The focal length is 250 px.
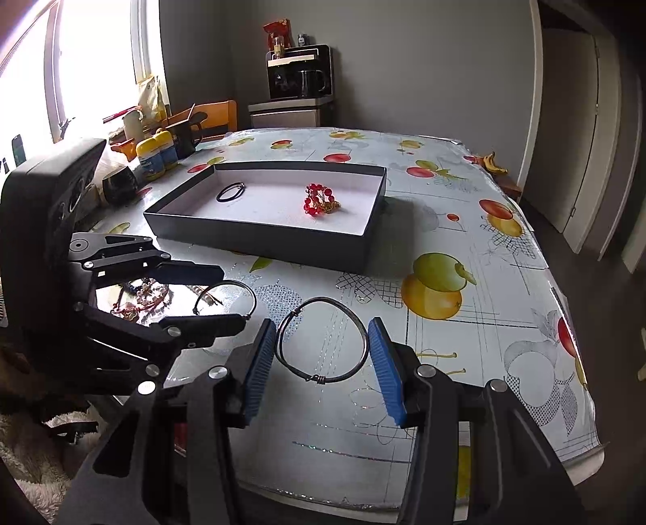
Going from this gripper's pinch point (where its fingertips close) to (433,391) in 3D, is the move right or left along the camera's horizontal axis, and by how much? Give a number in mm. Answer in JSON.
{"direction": "right", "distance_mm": 34}

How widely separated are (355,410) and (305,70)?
1.507 m

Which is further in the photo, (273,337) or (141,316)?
(141,316)

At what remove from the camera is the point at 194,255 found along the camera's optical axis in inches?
10.10

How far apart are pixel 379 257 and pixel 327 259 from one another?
5.4 cm

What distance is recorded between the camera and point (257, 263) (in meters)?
0.239

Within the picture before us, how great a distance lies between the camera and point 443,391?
0.064m

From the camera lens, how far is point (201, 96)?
108.8 centimetres

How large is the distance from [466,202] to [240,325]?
334 millimetres

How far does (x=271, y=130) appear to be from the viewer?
720 mm

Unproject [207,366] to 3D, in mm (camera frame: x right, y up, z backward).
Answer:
(-81, -74, -156)

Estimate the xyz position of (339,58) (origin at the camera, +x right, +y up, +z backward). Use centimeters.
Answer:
(11.6, 121.3, -108.4)

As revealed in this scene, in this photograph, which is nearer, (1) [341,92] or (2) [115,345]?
(2) [115,345]

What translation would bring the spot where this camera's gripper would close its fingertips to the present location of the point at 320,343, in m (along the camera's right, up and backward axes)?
(-0.001, -0.019, -0.040)

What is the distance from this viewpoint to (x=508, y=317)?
0.545ft

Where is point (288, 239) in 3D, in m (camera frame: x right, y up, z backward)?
(-0.027, 0.022, -0.215)

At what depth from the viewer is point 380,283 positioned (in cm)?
20.9

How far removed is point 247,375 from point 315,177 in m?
0.315

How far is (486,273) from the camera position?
0.677ft

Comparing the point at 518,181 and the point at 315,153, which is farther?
the point at 518,181

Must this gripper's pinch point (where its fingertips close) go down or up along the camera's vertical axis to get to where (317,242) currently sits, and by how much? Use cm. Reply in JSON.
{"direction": "up", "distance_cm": 5.6}

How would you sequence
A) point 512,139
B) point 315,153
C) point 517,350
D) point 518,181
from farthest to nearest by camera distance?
point 518,181 > point 512,139 > point 315,153 > point 517,350

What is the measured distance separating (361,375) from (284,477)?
83 millimetres

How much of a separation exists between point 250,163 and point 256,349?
34.6 cm

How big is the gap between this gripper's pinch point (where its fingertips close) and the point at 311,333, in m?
0.049

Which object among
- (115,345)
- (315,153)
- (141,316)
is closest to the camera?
(115,345)

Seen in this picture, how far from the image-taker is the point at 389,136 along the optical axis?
23.87 inches
